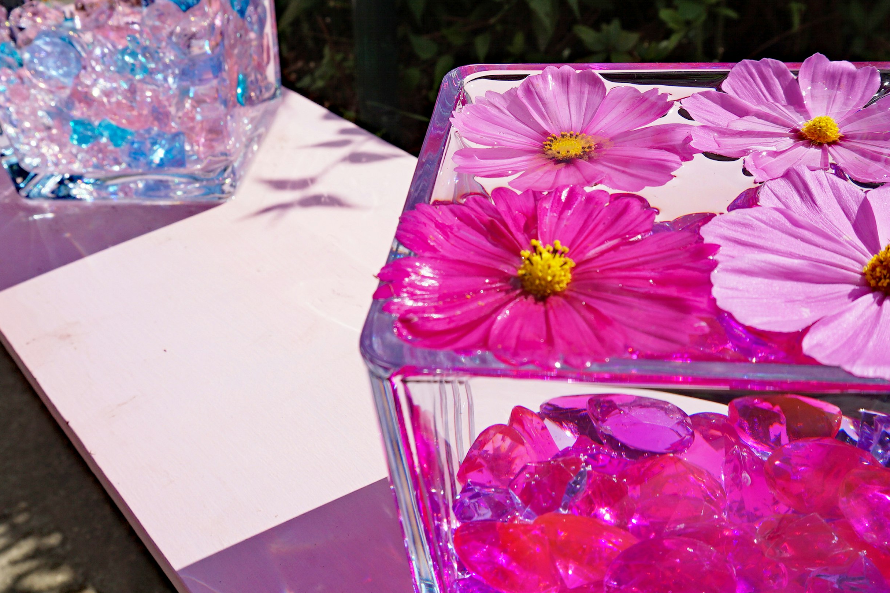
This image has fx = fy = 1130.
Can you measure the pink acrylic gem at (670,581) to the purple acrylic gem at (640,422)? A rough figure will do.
About 0.03 metres.

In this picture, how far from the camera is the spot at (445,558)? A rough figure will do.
About 0.23 metres.

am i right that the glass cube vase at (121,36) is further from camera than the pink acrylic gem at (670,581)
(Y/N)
Y.

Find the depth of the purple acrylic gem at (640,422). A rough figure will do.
About 0.21 metres.

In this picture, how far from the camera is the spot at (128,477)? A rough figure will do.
About 0.34 metres.

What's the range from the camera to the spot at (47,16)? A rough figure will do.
About 0.41 metres.

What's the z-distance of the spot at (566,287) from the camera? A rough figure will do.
About 0.21 metres.

